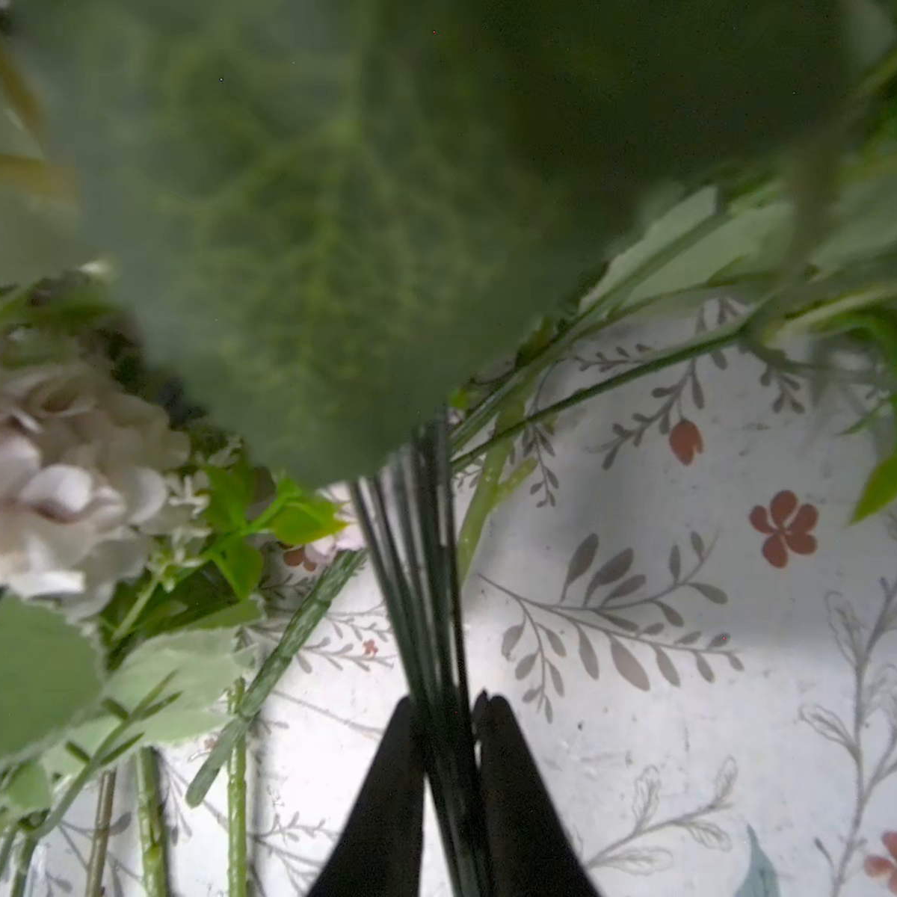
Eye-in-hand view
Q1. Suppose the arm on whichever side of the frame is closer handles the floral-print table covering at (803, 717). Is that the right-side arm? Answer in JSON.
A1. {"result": "yes"}

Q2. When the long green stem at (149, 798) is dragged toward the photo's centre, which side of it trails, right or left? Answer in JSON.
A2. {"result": "left"}

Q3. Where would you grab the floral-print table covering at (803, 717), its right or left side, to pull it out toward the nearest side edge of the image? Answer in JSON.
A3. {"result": "right"}

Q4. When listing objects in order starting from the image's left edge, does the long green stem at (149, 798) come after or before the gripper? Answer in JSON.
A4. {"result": "before"}

